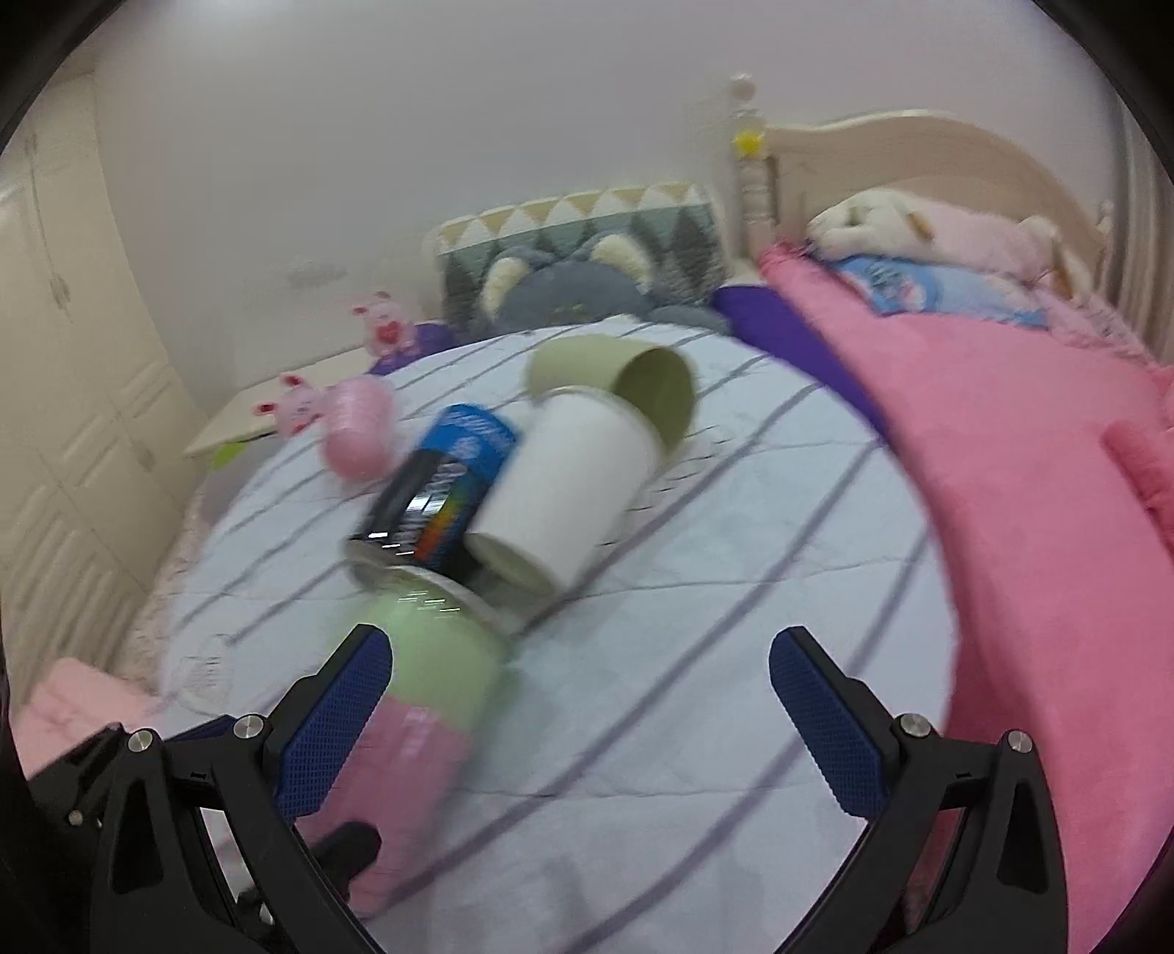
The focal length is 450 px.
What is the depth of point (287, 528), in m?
0.301
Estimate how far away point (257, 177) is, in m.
0.849
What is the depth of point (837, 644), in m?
0.168
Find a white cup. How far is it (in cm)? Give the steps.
Location: (588, 452)
Edge pixels: (509, 458), (617, 520)
Size in the image = sqrt((617 - 509)**2 + (520 - 458)**2) = 125 px
Real size ~ 6.0 cm
Depth = focal length * real size / size in the image = 450 * 6.0 / 125 = 21.6 cm
